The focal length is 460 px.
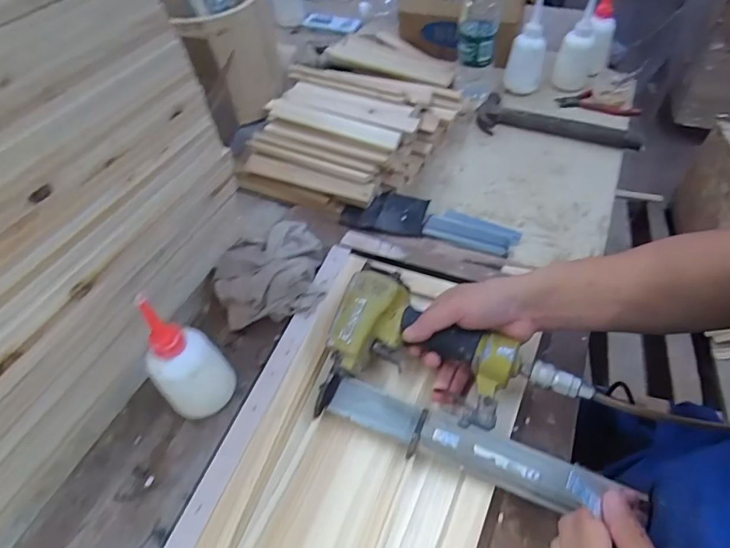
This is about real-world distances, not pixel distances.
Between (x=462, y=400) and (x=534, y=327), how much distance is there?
10.1 centimetres

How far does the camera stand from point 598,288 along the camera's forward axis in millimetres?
429

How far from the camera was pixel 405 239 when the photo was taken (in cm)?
63.6

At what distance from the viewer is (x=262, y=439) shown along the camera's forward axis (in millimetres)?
464

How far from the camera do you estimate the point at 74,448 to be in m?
0.506

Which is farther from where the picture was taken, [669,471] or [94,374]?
[94,374]

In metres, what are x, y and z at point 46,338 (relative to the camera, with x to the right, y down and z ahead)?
(-0.272, 0.055, 0.425)

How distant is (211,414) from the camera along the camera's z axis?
19.59 inches

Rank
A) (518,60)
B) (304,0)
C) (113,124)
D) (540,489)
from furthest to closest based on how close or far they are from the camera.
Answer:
(304,0) → (518,60) → (113,124) → (540,489)

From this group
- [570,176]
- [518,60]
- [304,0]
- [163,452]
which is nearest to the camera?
[163,452]

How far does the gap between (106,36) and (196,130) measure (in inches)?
4.64

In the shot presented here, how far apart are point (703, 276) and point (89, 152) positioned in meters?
0.552

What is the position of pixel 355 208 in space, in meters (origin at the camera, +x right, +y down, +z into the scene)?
(-0.012, -0.094, 0.669)

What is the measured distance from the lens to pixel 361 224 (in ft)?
2.157

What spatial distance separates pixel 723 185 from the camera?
118.4 cm

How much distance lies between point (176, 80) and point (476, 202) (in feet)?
1.380

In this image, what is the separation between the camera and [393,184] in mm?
700

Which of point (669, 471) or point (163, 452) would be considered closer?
point (669, 471)

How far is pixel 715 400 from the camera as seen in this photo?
1.049 meters

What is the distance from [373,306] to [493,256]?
210 mm

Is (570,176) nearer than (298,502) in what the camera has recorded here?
No

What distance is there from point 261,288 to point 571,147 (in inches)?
21.36

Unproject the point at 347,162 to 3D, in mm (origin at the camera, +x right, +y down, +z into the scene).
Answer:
(-23, -158, 665)
